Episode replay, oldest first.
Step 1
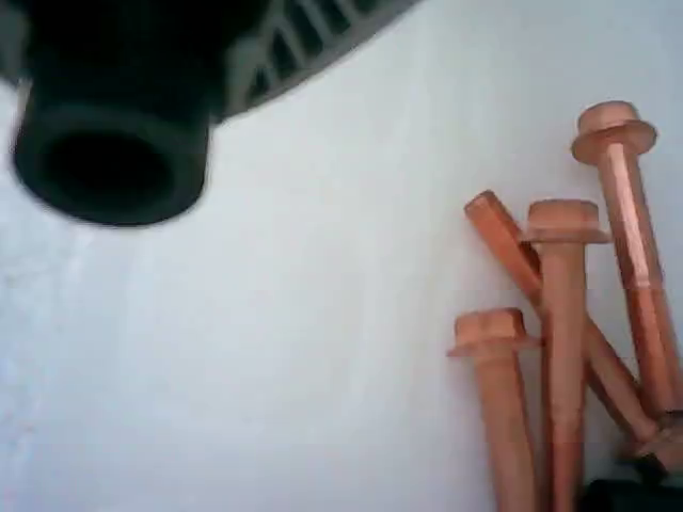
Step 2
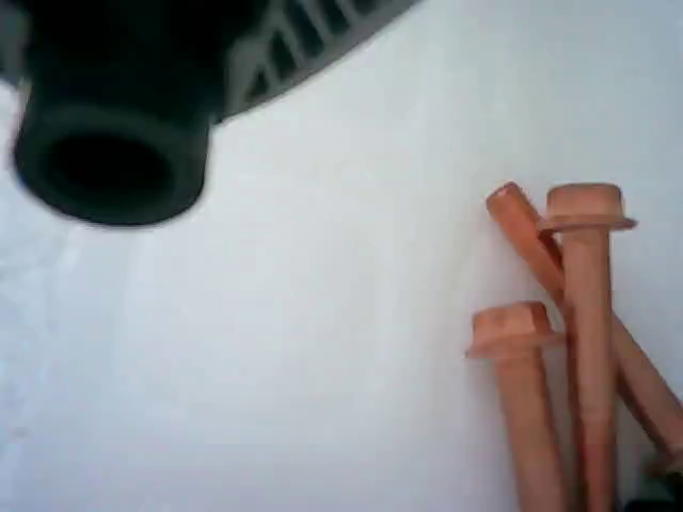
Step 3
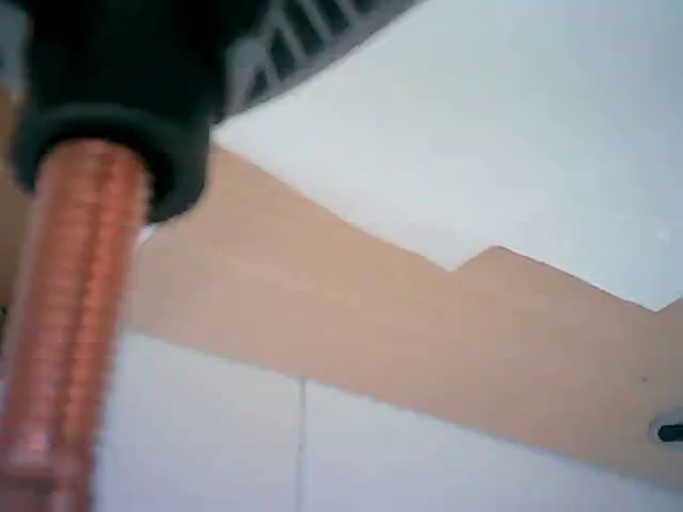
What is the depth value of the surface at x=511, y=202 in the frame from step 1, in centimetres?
23.2

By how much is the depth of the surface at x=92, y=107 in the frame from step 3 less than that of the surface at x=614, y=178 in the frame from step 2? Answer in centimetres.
16.0

